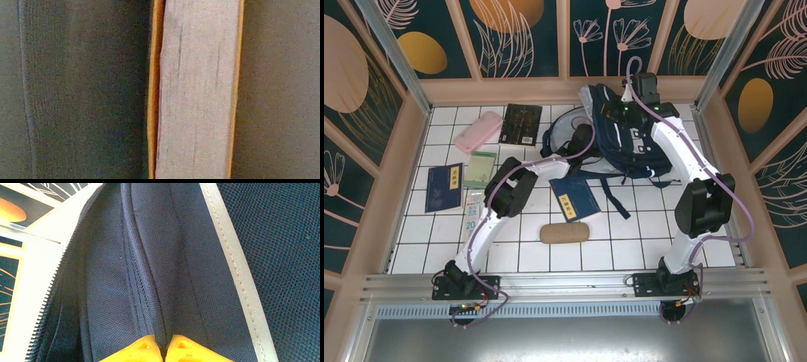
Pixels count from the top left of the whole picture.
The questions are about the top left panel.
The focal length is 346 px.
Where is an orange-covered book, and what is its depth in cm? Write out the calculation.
Pixel: (196, 56)
Edges: (160, 88), (235, 92)
Size in pixels = sqrt((235 - 160)^2 + (92 - 88)^2) = 75 px
True size ≈ 1.4 cm
Distance = focal length * true size / size in pixels = 346 * 1.4 / 75 = 6.5 cm
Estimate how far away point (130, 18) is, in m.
0.12
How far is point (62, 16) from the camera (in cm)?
10.0
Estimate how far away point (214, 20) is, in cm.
6.2
